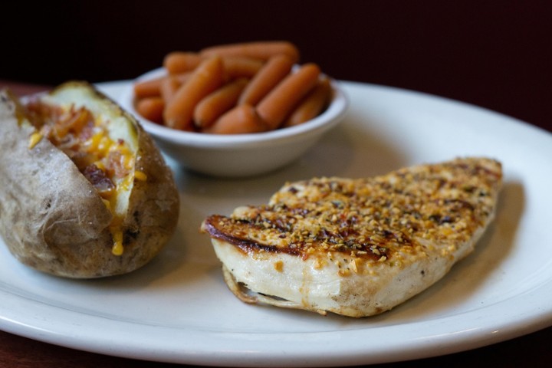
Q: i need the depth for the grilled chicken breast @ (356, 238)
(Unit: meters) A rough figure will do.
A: I'd say 0.41 meters.
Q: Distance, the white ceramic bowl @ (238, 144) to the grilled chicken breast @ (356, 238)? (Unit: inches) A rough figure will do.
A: approx 4 inches
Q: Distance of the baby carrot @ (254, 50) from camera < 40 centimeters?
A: No
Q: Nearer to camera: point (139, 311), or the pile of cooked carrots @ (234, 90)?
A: Should be point (139, 311).
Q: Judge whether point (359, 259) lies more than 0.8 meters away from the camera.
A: No
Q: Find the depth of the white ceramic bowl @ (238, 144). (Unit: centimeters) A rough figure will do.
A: It's about 49 centimeters away.
